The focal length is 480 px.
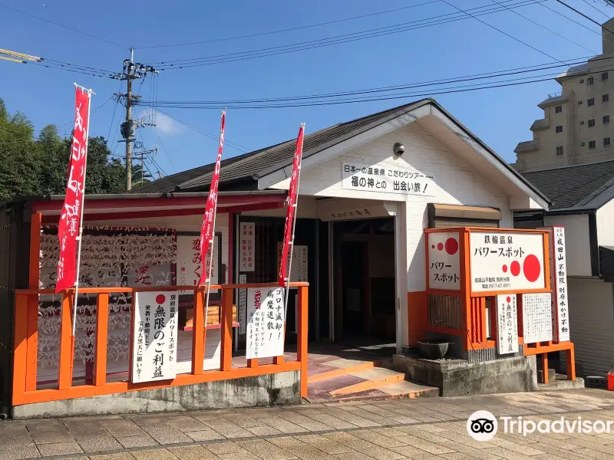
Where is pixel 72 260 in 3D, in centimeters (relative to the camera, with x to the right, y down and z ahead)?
(-266, 34, 536)

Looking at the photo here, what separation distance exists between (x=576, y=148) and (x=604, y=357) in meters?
47.1

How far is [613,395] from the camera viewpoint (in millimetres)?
11285

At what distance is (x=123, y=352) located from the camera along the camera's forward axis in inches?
279

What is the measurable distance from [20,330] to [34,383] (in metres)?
0.67

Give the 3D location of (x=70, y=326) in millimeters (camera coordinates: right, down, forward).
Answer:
(-2873, 1168, 5740)

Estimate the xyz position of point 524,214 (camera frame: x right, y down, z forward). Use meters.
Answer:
(6.12, -0.44, 13.67)

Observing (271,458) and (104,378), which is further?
(104,378)

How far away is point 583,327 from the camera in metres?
13.1

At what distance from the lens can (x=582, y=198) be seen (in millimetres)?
13107

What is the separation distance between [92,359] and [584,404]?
9269 millimetres

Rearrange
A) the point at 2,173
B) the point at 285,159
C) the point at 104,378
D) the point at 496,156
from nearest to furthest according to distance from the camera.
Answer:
the point at 104,378 → the point at 285,159 → the point at 496,156 → the point at 2,173

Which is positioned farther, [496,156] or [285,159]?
[496,156]

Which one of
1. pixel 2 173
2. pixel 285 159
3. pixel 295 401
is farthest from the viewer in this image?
pixel 2 173

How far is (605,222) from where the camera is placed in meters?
12.5

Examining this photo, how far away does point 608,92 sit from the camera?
4891 cm

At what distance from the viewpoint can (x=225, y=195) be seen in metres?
6.90

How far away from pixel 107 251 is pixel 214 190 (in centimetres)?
238

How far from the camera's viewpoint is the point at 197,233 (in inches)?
329

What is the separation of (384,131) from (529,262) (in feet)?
14.3

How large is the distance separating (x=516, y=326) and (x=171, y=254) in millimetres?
7145

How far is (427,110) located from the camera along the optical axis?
10128 millimetres

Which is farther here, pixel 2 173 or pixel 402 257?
pixel 2 173
